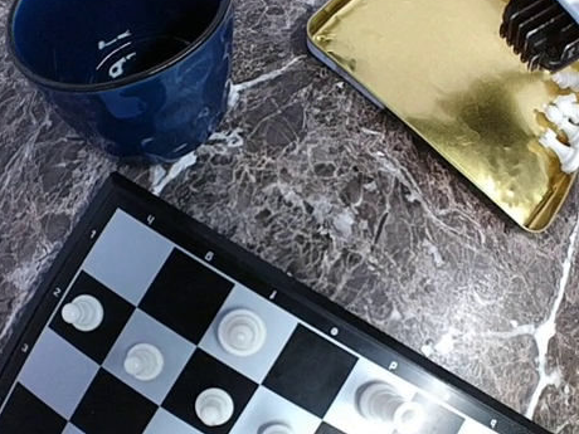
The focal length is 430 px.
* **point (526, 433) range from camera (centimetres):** 17.9
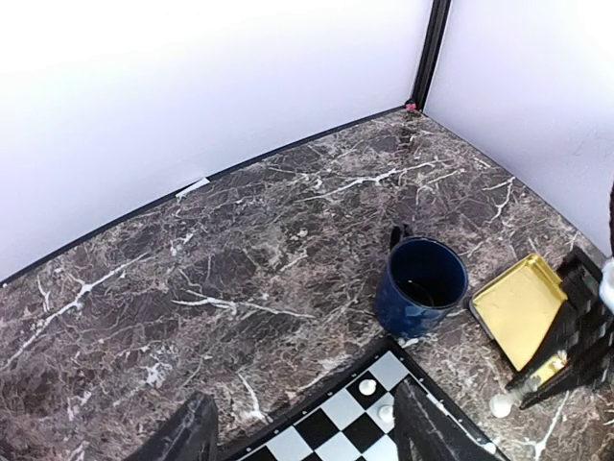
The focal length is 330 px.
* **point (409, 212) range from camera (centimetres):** 48.7
